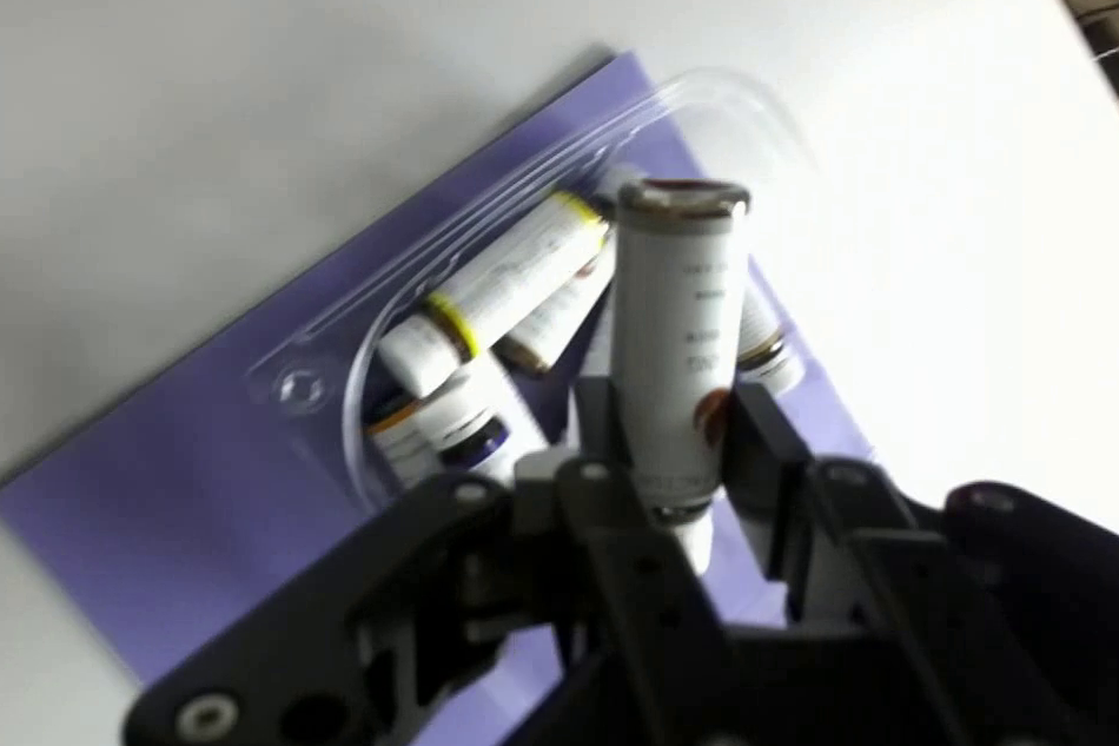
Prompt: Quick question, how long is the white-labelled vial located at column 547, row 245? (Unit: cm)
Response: 7.9 centimeters.

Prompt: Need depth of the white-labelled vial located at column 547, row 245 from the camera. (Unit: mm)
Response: 261 millimeters.

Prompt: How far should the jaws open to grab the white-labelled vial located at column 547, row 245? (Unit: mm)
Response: 23 millimeters.

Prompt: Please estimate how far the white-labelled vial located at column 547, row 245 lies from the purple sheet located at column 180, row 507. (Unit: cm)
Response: 14.0 centimeters.

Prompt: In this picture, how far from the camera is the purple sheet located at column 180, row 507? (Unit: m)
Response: 0.270 meters.

